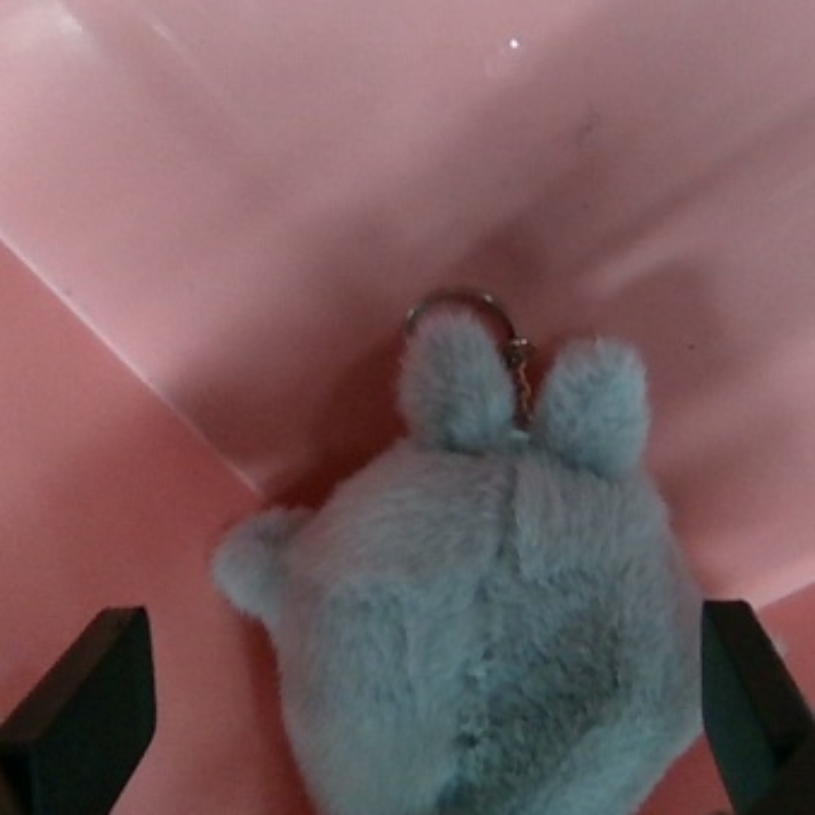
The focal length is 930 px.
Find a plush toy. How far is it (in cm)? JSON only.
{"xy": [479, 614], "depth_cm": 17.4}
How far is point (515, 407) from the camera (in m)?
0.194
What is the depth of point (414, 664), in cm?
17.4
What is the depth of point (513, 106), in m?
0.183
